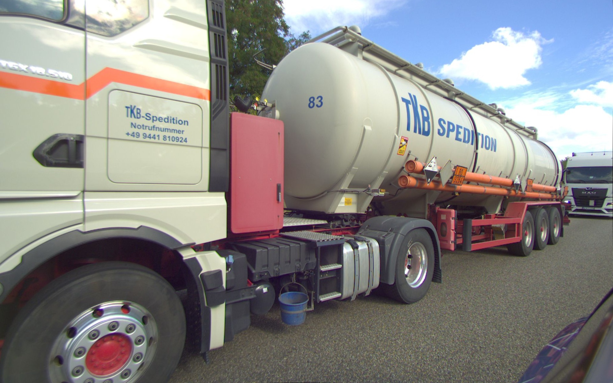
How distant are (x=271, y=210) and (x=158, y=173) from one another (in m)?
1.21

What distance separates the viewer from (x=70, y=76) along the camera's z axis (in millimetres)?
1826

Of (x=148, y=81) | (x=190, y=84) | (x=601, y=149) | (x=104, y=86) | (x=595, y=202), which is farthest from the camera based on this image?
(x=601, y=149)

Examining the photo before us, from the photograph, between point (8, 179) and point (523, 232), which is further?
point (523, 232)

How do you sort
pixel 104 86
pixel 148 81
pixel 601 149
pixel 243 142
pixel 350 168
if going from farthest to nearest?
pixel 601 149
pixel 350 168
pixel 243 142
pixel 148 81
pixel 104 86

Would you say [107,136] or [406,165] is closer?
[107,136]

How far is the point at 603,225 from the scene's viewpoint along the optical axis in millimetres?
13767

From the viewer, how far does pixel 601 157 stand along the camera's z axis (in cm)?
1818

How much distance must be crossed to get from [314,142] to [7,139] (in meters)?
2.85

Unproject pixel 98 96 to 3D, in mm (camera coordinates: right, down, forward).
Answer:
(-1234, -532, 1922)

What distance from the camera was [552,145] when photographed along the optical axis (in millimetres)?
9870

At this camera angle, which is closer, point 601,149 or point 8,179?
point 8,179

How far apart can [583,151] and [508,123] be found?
16.7 metres

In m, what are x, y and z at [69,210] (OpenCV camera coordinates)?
(-1.34, 0.13, 1.82)

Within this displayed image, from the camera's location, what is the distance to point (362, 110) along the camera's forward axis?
378 cm

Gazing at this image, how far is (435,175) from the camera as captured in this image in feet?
14.8

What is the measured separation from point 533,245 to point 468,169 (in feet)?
12.2

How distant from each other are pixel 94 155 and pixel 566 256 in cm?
918

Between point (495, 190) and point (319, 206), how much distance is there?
4092 mm

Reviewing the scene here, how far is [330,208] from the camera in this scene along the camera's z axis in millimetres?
4284

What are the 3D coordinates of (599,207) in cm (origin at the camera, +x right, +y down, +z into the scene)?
(1668, 107, 1781)

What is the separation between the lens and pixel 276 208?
3155mm

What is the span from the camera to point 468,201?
800 cm
